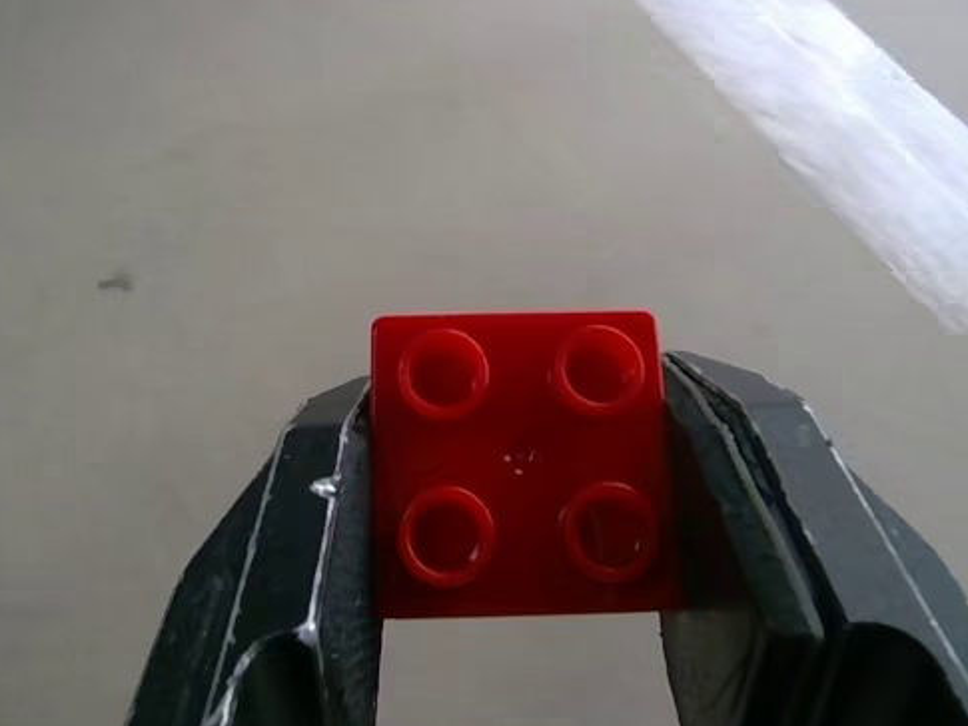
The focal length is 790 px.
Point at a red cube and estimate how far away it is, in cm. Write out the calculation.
Position in the image: (519, 463)
Endpoints: (520, 314), (528, 615)
Apparent size = sqrt((528 - 520)^2 + (615 - 314)^2) = 301 px
Actual size ≈ 3.1 cm
Distance = focal length * actual size / apparent size = 790 * 3.1 / 301 = 8.1 cm
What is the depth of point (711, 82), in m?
0.24
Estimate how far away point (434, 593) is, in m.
0.08
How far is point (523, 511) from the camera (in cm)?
7.9
